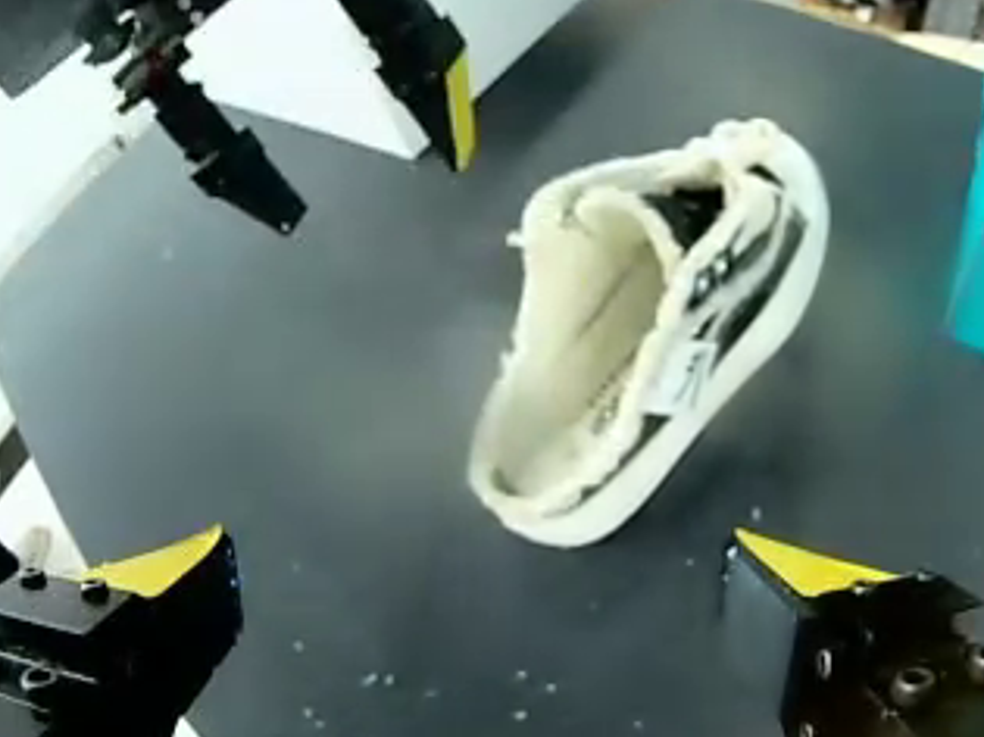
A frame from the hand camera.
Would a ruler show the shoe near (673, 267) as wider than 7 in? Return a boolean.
False
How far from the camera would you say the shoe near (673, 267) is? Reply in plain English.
Depth: 9.9 in.
